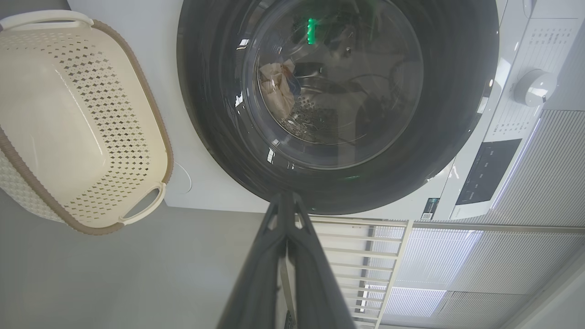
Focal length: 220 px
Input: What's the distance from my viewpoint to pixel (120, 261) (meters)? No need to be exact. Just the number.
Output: 0.47
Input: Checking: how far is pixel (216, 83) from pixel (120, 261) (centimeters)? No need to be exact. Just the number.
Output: 44
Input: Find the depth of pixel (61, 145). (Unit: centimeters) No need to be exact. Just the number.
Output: 37
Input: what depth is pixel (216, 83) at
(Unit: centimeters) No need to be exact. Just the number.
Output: 35
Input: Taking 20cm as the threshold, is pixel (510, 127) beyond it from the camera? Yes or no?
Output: yes
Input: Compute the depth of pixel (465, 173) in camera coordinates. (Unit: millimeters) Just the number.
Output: 407
